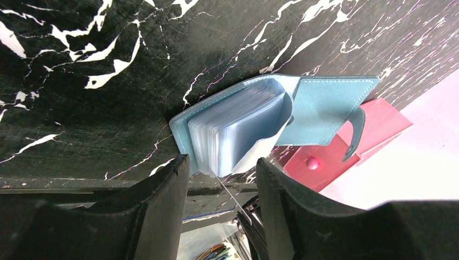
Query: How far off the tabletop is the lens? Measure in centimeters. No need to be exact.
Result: 9
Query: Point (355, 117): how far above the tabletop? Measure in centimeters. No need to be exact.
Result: 5
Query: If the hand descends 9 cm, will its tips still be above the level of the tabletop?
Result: no
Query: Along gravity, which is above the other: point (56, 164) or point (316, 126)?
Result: point (316, 126)
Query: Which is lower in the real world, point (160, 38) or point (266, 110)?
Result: point (160, 38)
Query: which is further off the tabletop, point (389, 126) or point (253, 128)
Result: point (389, 126)
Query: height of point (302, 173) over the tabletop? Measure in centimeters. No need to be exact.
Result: 3
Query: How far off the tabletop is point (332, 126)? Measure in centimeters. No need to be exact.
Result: 4
